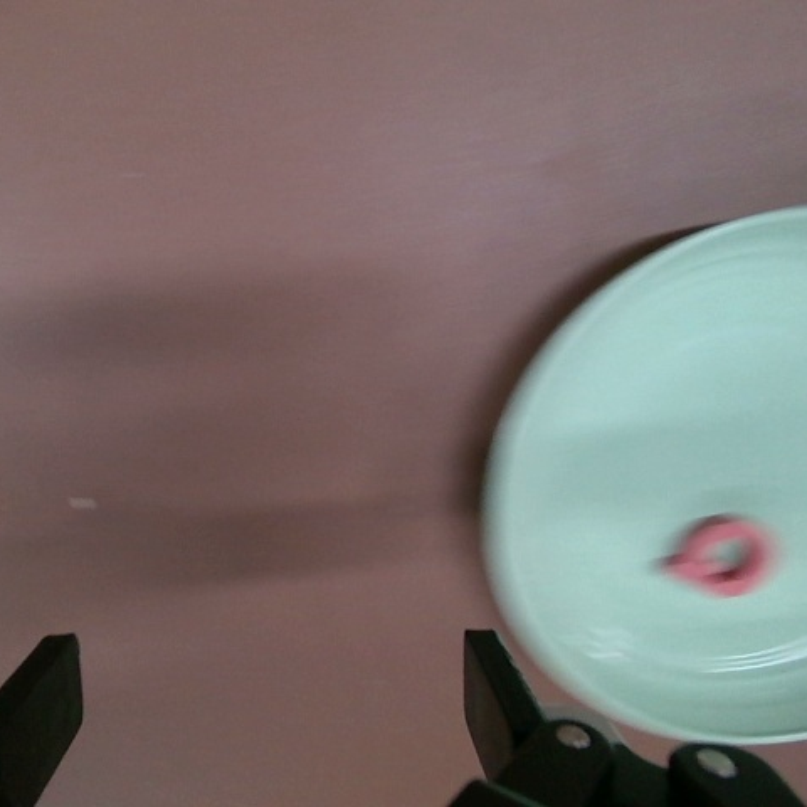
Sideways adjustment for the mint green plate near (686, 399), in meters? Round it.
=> 0.15 m right
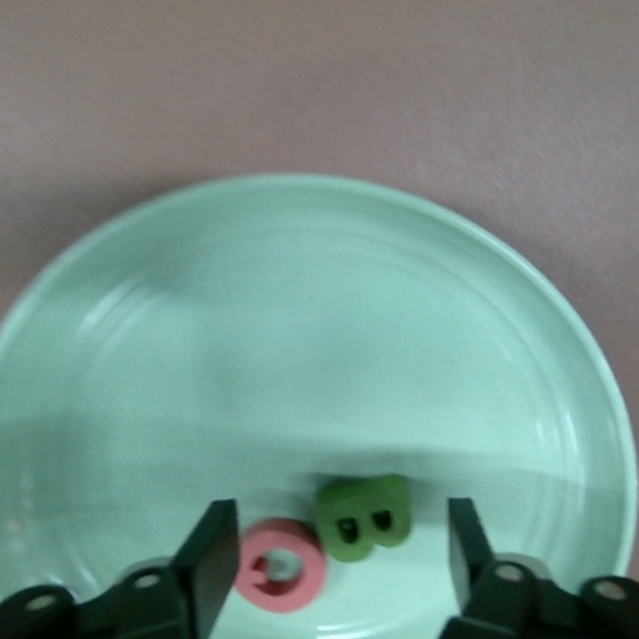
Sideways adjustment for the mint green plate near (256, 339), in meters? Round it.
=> 0.03 m left
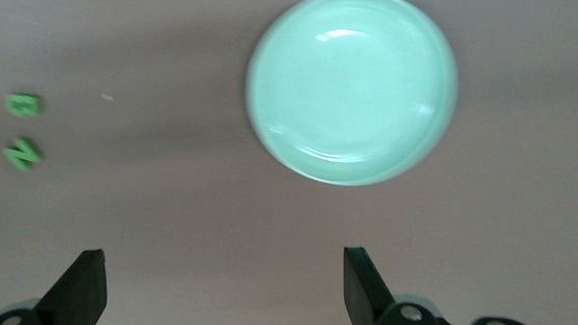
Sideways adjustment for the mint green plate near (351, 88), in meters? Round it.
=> 0.12 m right
